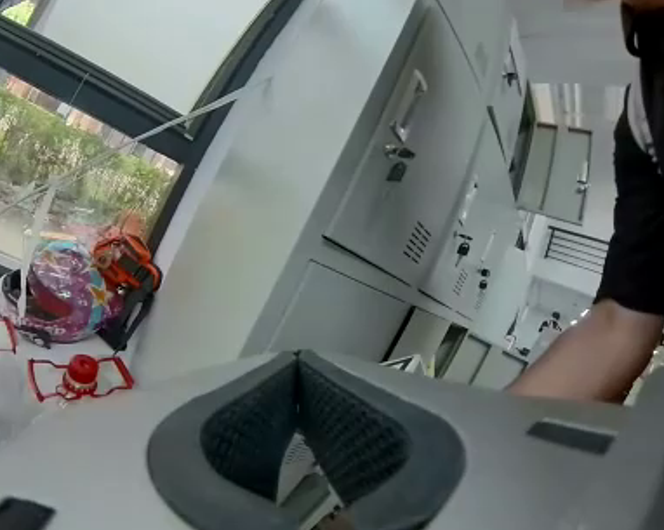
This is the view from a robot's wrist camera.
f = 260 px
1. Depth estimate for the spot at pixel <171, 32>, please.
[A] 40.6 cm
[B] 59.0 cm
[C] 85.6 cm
B
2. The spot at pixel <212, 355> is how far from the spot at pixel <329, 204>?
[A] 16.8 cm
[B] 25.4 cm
B
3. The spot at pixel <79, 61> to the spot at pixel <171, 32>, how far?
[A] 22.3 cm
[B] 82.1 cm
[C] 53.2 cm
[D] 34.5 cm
D
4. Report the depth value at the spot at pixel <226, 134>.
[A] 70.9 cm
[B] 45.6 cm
A
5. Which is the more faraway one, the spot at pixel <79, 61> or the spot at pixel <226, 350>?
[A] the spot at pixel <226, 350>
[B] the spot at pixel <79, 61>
B
